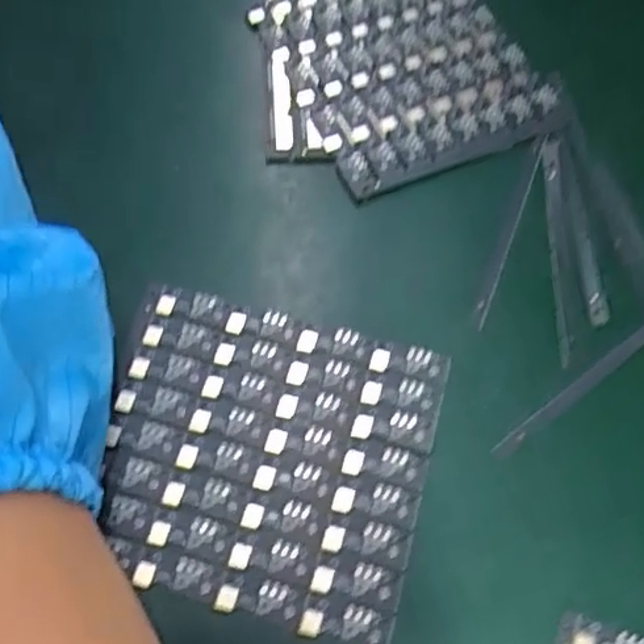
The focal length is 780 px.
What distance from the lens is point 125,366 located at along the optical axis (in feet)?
0.844

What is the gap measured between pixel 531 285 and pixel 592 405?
0.152 ft

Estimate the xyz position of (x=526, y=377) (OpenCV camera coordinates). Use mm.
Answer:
(67, 18, 257)

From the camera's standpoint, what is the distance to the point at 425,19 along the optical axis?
32.9cm

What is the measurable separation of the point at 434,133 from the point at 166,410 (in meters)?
0.146

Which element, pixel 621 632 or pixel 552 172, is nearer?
pixel 621 632

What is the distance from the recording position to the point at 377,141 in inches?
11.84

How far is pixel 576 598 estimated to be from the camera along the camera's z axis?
22.8 cm

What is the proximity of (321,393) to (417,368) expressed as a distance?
3.3 centimetres

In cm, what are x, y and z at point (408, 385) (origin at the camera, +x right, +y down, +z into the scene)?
(2.8, 2.1, 25.6)

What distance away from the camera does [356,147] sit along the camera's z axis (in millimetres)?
299

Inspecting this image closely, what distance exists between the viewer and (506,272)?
0.910ft

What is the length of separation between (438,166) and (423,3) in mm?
84

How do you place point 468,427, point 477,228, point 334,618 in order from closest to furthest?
point 334,618 < point 468,427 < point 477,228

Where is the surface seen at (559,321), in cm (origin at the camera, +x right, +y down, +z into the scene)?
(8.2, 0.0, 26.9)

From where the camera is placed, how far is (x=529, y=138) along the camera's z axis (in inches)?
11.98

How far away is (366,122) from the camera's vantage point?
30.4 cm

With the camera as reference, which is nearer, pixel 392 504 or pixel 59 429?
pixel 59 429

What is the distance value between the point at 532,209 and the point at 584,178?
0.030 metres

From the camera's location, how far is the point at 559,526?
237mm

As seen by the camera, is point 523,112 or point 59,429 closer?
point 59,429

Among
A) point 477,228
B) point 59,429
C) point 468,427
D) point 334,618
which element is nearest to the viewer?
point 59,429

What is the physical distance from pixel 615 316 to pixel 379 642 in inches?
5.34
